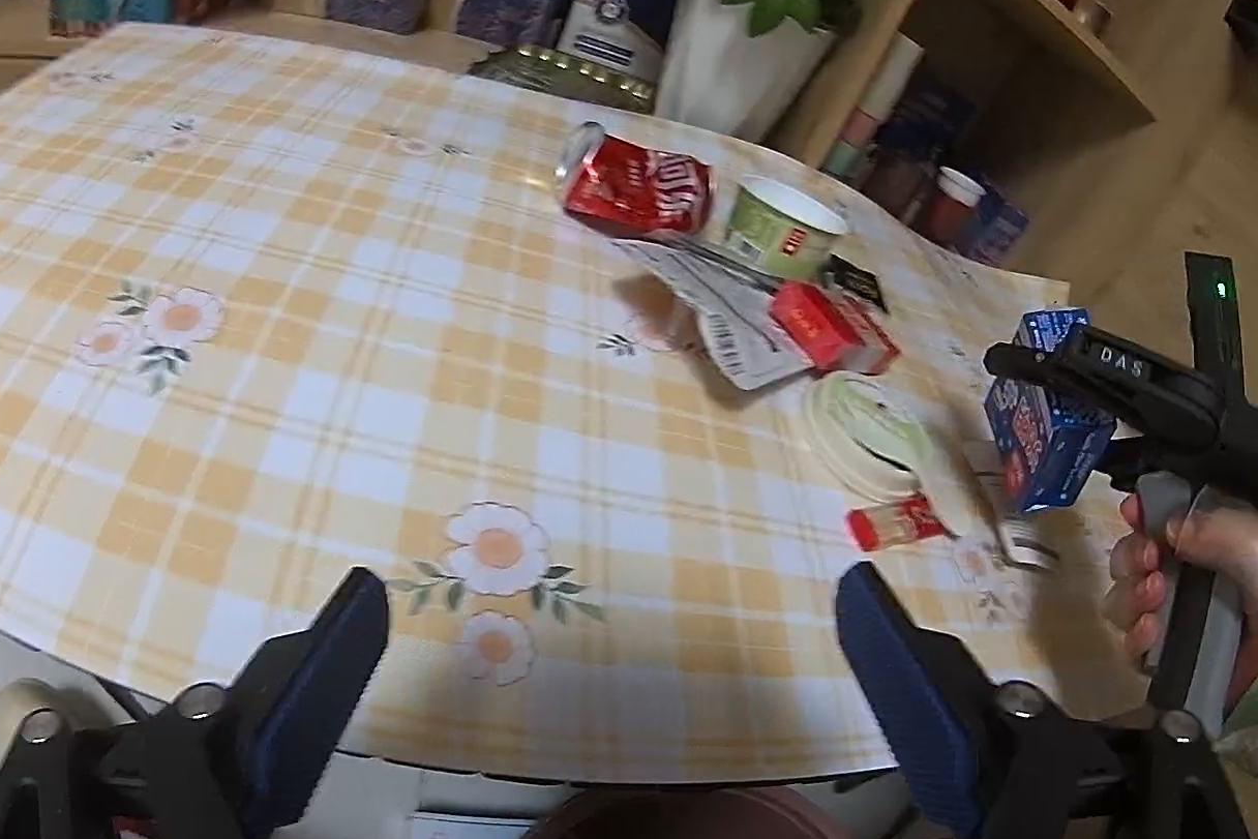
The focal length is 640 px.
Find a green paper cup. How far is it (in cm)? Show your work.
Position in the image: (781, 233)
Edge pixels: (732, 208), (829, 253)
Apparent size = √((829 − 732)² + (253 − 208)²) = 107 px
Physical size ≈ 7.4 cm
Depth = focal length × physical size / apparent size = 640 × 7.4 / 107 = 44.3 cm
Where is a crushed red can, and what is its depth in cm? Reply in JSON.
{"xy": [609, 177], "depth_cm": 38.6}
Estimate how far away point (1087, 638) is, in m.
0.305
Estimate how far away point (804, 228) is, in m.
0.399
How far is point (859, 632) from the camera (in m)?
0.102
